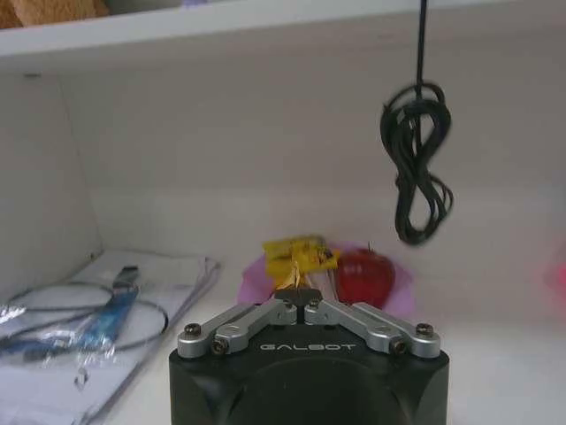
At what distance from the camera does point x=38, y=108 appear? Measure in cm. about 50.5 centimetres
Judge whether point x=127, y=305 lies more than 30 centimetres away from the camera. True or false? true
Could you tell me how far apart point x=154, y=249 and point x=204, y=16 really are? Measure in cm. about 46.0 centimetres
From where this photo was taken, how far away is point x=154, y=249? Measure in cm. about 62.4 centimetres
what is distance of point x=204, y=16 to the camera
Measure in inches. about 9.8 inches
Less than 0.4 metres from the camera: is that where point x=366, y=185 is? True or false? false
